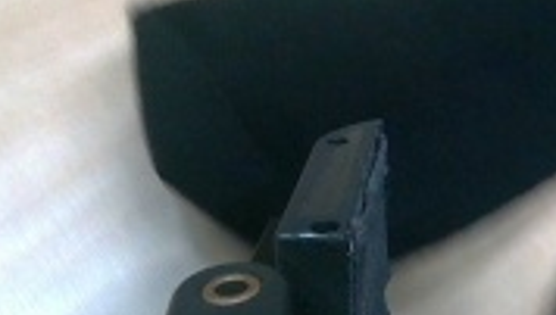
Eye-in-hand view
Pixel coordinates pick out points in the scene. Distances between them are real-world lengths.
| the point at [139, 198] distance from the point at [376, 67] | 6.1 cm |
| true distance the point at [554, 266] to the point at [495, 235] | 1.5 cm |
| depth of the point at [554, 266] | 14.3 cm |
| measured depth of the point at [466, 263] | 14.3 cm |
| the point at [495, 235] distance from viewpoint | 14.7 cm |
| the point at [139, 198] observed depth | 14.9 cm |
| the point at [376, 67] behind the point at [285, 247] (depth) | 8.6 cm |
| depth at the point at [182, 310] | 7.2 cm |
